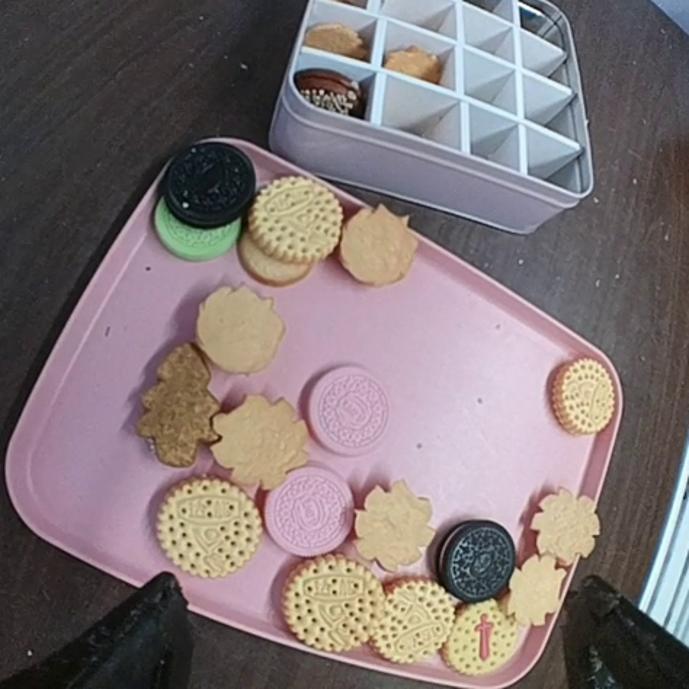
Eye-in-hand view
Tell me the sideways distance I'd have to cover to line up with the white compartment box at <484, 144>.
A. left 6 centimetres
B. right 6 centimetres
B.
Tell me the sideways distance I'd have to cover to line up with the pink tray at <462, 353>.
A. left 5 centimetres
B. right 5 centimetres
B.
Would moving the gripper 8 centimetres in its pointing direction leave it still before the pink tray at <462, 353>?
A. No
B. Yes
B.
would 50 centimetres of forward travel leave the gripper short of the white compartment box at <484, 144>
A. Yes
B. No
B.
